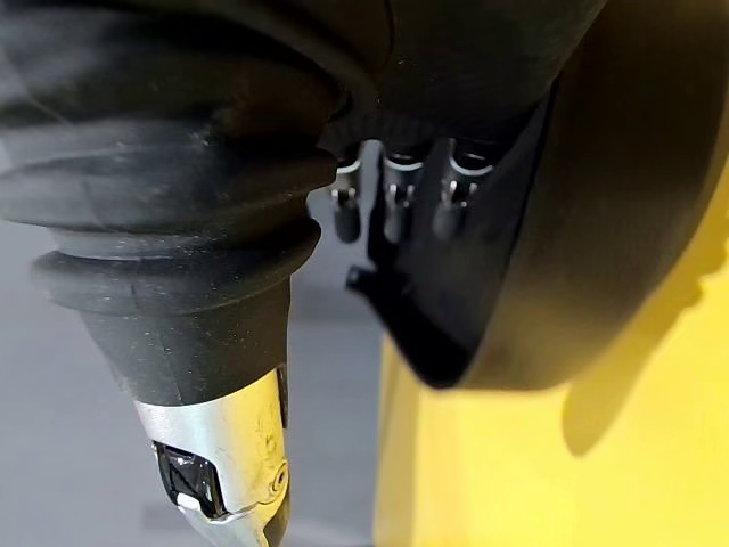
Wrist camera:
(1) Estimate how far from the lens the dark shell near (592,206) is. Use metres. Digits only.
Solution: 0.098
(2) How far does the spot at pixel (684,280) lie from the point of view of this shot in metres? Digits only.
Solution: 0.132
(3) How far into the scene is the spot at pixel (694,457), counting from the camera in metres? Digits only.
Solution: 0.121
(4) Tell which is farther away: the spot at pixel (185,462) or the spot at pixel (267,222).
Solution: spot at pixel (185,462)
(5) From where this photo was taken, how far away is the spot at pixel (235,115) in metres? Digits only.
Solution: 0.047
(6) What's the spatial distance between the dark shell near (592,206) and the spot at pixel (650,92) in metres? Digits only.
Solution: 0.030
(7) I'd like the distance from the camera to the spot at pixel (650,92). Use metres. Digits only.
Solution: 0.085
(8) The spot at pixel (548,78) is how far from the camera in metres? Digits only.
Solution: 0.072
